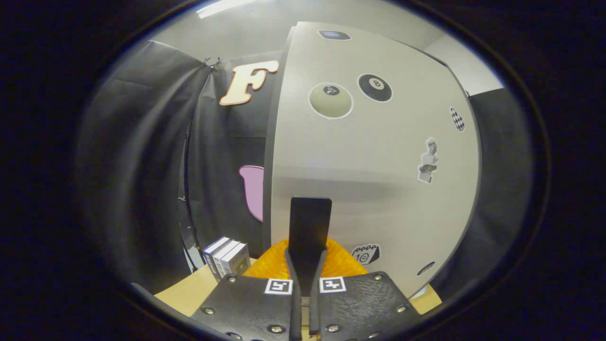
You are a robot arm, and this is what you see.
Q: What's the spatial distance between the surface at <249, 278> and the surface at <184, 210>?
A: 80.4 centimetres
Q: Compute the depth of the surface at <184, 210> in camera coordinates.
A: 59.4 centimetres
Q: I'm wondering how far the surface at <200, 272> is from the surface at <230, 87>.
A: 103.7 centimetres
